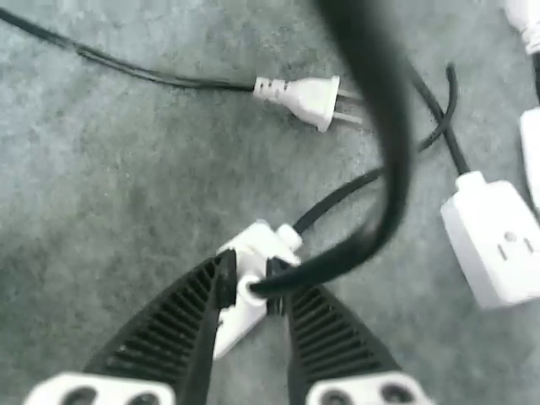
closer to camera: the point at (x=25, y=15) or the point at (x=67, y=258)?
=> the point at (x=67, y=258)
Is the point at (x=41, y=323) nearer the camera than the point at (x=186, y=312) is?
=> no
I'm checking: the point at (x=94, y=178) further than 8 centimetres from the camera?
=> yes
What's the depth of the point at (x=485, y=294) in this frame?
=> 16 centimetres
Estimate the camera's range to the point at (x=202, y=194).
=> 17 centimetres
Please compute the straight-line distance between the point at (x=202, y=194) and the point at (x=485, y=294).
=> 13 centimetres
